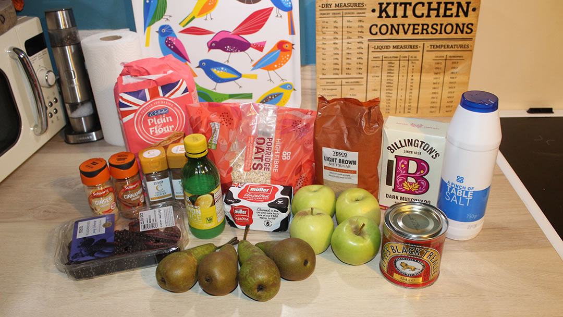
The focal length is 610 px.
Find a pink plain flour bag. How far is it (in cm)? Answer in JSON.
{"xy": [153, 100], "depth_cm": 92.3}
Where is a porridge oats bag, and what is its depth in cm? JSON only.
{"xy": [258, 142], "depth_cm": 93.7}
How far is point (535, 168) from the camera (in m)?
0.97
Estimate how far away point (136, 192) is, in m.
0.89
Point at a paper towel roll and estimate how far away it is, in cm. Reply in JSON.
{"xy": [108, 74], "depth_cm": 102.2}
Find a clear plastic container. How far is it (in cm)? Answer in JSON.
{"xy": [120, 241], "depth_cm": 82.1}
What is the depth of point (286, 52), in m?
1.06
